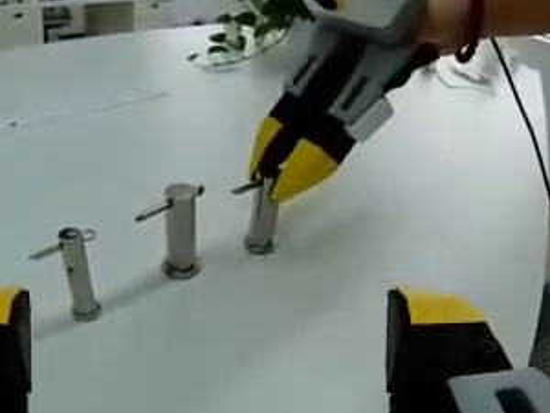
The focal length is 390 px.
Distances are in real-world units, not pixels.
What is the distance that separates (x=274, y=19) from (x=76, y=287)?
0.73 metres

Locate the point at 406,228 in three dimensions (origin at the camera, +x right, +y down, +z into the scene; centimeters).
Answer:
(12.2, 2.4, 34.8)

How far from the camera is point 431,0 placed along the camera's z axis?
225 mm

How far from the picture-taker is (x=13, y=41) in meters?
2.24

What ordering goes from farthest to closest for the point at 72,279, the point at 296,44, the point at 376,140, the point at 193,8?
the point at 193,8 → the point at 296,44 → the point at 376,140 → the point at 72,279

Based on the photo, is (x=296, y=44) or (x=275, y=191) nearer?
(x=275, y=191)

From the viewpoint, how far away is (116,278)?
0.821 ft

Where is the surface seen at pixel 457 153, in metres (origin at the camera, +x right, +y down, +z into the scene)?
(0.263, -0.062, 0.512)

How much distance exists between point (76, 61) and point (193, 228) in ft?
2.29

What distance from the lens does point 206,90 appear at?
621mm

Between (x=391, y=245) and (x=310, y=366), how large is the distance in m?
0.14

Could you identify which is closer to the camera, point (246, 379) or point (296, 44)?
point (246, 379)

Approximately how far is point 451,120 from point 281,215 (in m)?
0.46

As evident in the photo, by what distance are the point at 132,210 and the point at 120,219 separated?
0.055ft

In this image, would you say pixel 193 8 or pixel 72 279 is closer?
pixel 72 279

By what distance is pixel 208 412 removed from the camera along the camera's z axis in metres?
0.18

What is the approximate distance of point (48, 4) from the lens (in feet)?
7.78

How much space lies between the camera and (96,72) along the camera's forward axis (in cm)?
66.1

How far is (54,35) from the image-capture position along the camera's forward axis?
3.56 meters

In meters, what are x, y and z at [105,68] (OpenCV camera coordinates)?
(-0.342, -0.274, 0.699)

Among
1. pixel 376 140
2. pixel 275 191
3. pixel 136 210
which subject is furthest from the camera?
pixel 376 140

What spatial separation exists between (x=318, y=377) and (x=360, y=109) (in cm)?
16.3

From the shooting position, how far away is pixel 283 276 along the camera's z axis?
28.0cm
